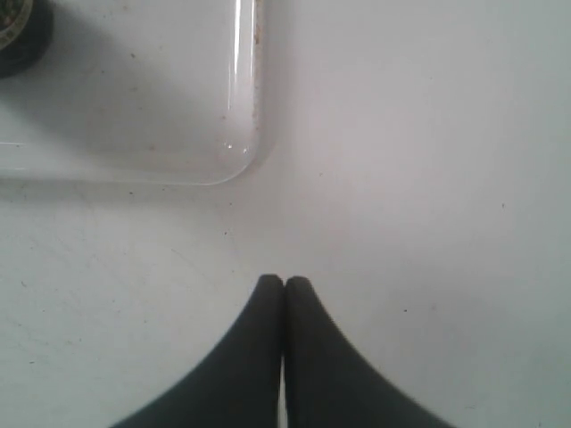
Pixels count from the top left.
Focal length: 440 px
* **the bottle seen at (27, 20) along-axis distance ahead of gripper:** 13 cm
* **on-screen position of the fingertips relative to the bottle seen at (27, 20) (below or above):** below
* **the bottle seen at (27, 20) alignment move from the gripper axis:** 12 cm left and 8 cm up
